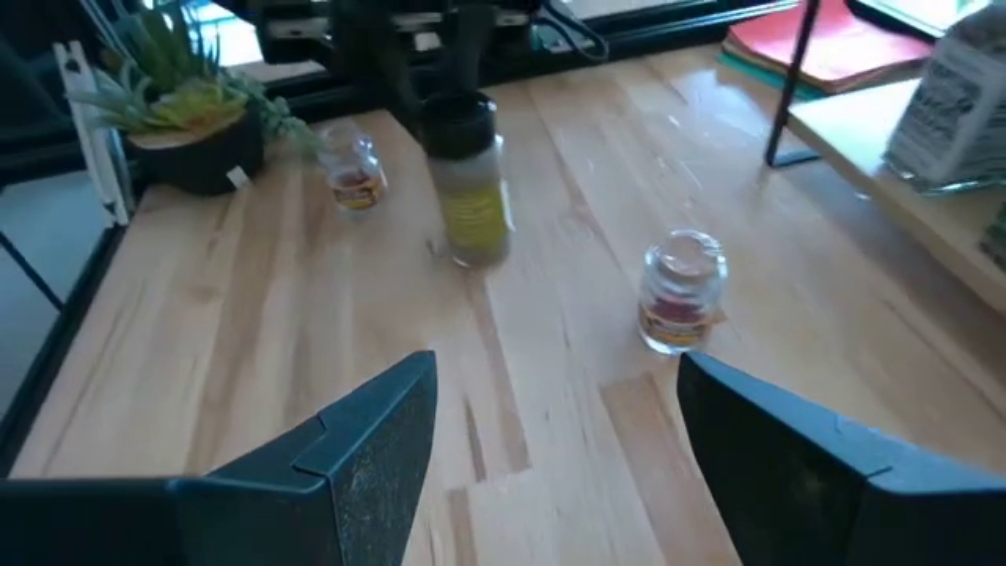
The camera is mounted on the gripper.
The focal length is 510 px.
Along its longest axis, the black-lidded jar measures 0.108 m.
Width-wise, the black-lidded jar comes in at 0.039 m.
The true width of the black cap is 0.041 m.
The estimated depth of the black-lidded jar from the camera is 0.282 m.
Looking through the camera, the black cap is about 0.284 m away.
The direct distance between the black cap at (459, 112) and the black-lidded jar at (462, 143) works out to 0.018 m.
